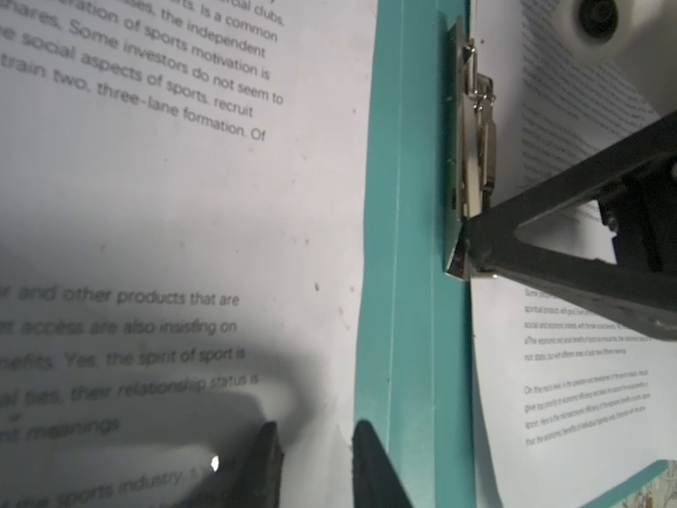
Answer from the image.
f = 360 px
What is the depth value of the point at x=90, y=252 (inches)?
3.0 inches.
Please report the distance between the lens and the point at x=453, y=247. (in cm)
13.9 centimetres.
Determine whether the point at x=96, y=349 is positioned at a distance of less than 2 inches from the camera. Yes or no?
No.
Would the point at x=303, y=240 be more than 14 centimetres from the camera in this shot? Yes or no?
No.
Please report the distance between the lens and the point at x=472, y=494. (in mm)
145 millimetres from the camera.
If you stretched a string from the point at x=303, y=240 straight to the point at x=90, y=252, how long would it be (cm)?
Around 5.3 centimetres, point to point.
